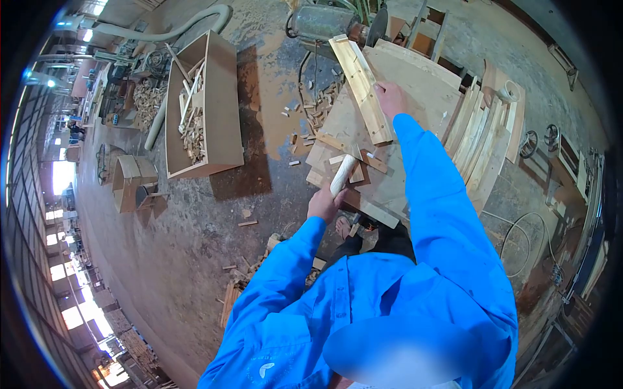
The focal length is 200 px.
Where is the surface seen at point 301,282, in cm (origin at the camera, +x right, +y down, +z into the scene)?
(-2.7, 20.2, 43.4)

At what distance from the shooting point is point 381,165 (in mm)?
564

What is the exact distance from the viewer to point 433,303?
0.186 meters

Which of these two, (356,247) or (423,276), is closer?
(423,276)

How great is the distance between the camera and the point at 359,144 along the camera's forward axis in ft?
1.939

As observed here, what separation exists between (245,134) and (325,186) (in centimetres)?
131.9

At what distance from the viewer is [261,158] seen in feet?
5.301

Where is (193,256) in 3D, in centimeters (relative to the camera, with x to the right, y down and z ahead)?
(-141.8, 71.5, 198.8)

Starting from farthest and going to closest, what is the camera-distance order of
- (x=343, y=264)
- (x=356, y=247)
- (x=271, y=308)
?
(x=356, y=247) > (x=343, y=264) > (x=271, y=308)

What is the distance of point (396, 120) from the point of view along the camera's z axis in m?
0.452

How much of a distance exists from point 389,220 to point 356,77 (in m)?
0.478

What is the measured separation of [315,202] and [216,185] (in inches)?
60.00

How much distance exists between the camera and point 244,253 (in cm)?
172.8

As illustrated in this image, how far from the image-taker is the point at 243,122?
5.401 ft

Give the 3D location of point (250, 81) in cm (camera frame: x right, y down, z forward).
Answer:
(-58.4, -108.3, 160.2)

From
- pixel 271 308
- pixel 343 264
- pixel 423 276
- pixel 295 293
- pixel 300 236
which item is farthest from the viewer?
pixel 300 236

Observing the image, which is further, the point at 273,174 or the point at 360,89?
the point at 273,174

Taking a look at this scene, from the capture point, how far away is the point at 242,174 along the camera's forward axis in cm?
168.9

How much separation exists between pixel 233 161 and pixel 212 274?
4.304 ft

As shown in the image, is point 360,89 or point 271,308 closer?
point 271,308

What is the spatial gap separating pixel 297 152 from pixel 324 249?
0.785 metres

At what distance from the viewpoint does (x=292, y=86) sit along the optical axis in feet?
4.904

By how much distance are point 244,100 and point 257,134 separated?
1.301ft
